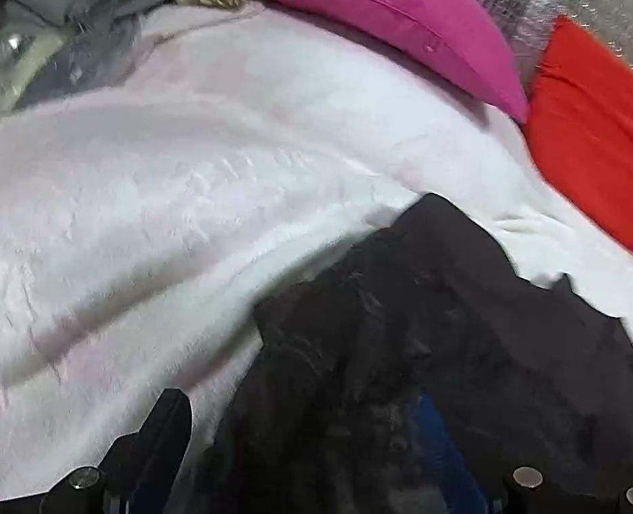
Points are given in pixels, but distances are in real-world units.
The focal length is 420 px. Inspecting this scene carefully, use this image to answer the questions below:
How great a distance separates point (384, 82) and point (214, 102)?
180 mm

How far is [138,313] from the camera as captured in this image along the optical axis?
0.197m

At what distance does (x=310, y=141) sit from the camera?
401 millimetres

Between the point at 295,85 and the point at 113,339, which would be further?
the point at 295,85

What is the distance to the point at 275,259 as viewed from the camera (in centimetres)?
25.3

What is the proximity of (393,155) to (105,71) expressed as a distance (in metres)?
0.311

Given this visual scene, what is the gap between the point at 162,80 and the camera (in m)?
0.410

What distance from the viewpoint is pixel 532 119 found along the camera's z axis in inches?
24.14

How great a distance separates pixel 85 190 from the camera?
0.825 feet

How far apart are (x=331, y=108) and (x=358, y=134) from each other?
0.039m

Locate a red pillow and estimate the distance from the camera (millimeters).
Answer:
(615, 135), 581 millimeters

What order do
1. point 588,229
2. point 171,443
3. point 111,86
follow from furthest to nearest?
point 588,229 > point 111,86 > point 171,443

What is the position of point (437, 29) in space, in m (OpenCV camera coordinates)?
(0.123, -0.231, 0.361)

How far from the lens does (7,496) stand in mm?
114

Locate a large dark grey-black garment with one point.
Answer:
(439, 365)

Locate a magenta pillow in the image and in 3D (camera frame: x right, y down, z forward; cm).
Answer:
(372, 1), at (5.8, -26.3, 36.3)

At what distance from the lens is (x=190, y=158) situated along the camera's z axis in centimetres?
31.1

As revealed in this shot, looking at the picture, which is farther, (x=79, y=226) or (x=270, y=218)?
(x=270, y=218)

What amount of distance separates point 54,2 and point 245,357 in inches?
14.07

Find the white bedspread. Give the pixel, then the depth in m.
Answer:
(68, 243), 0.214 m

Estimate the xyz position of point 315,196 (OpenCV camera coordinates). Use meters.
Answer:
(-0.001, -0.047, 0.317)
